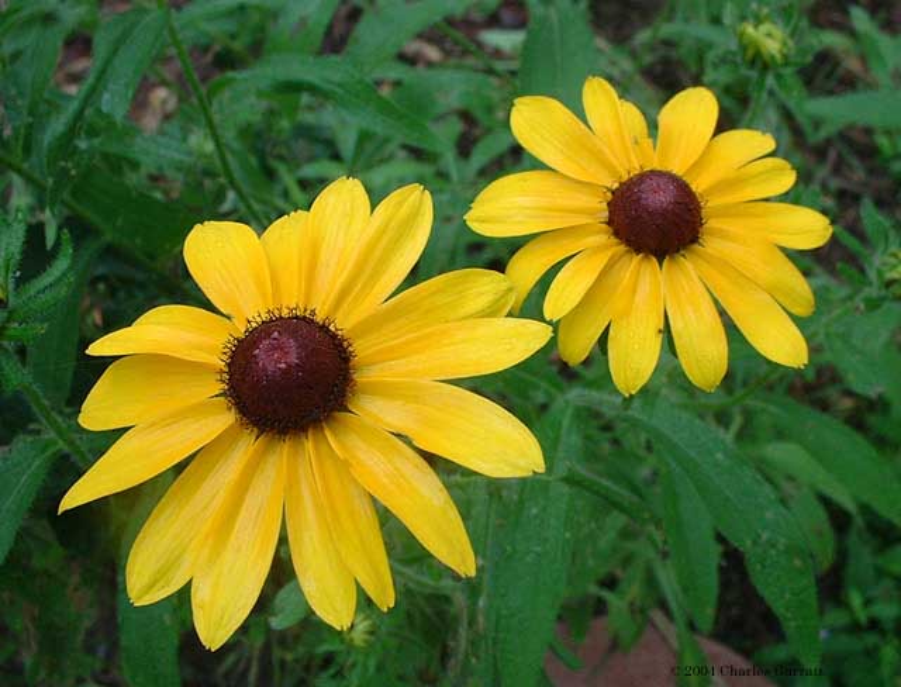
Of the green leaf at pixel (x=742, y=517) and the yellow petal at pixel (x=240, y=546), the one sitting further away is the green leaf.
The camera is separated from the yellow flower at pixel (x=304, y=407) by 22 centimetres.
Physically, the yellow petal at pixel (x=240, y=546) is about 3 centimetres in length.
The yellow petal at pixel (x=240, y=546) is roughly 1 centimetre across.
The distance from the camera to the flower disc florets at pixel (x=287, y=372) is 21 centimetres.
